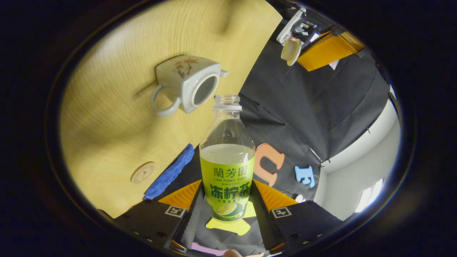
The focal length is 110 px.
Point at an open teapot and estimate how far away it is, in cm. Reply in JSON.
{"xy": [189, 84], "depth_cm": 9.9}
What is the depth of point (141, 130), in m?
0.160
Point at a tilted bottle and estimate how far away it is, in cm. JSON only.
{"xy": [227, 167], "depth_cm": 9.4}
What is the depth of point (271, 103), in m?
0.961
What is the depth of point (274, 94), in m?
0.893
